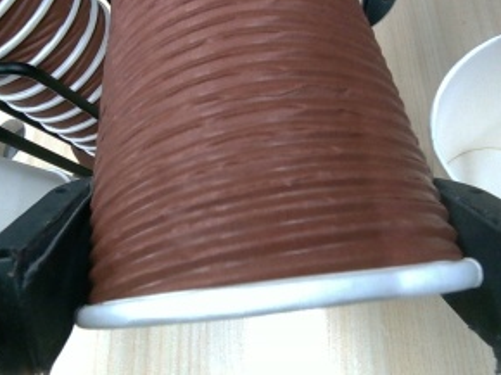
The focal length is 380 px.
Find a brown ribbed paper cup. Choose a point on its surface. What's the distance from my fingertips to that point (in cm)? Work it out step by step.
Where the fingertips would meet: at (263, 193), depth ≈ 11.4 cm
Brown ribbed paper cup: at (268, 209), depth ≈ 5.7 cm
Ahead = object depth − fingertip depth = 5.7 − 11.4 = -5.7 cm
Right of the fingertips ≈ -0.4 cm
Down from the fingertips ≈ -0.1 cm
Straight-line distance = √(ahead² + right² + down²) = √((-5.7)² + (-0.4)² + (-0.1)²) = 5.7 cm
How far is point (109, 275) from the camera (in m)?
0.067
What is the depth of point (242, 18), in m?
0.071
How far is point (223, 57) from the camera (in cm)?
6.8
